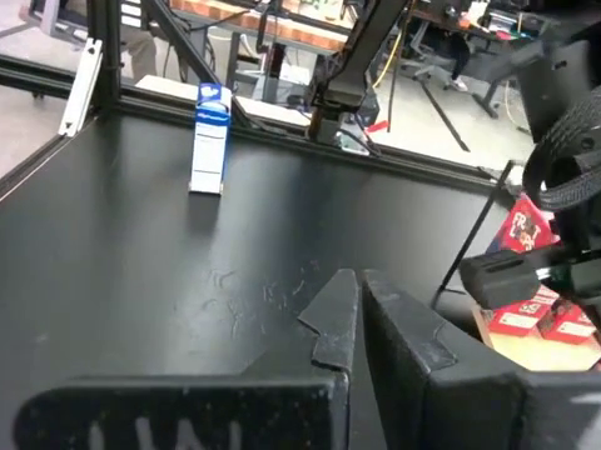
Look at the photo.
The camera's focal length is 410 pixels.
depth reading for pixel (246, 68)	284.2 cm
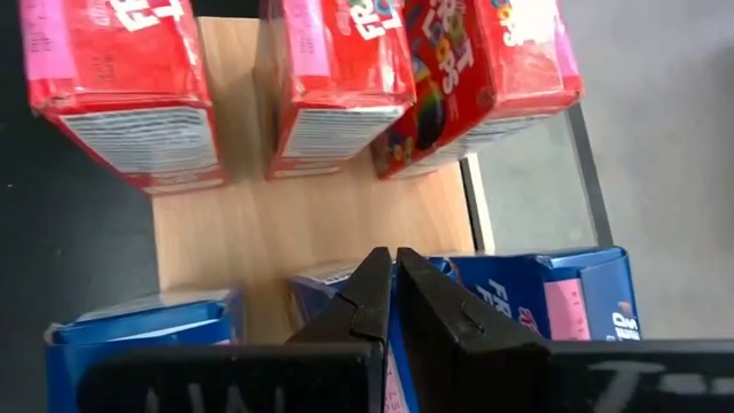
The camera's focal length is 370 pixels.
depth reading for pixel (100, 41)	9.7 cm
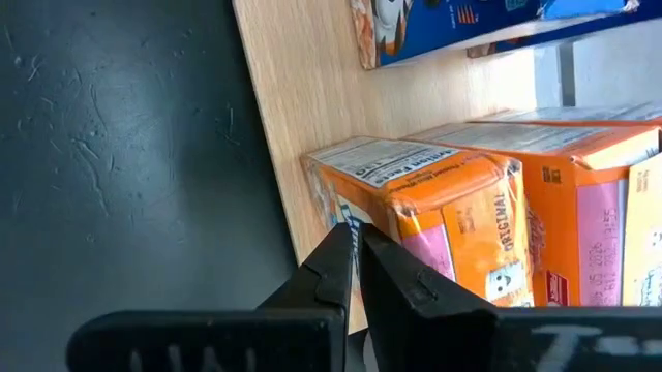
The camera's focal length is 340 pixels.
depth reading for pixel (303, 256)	21.4 cm
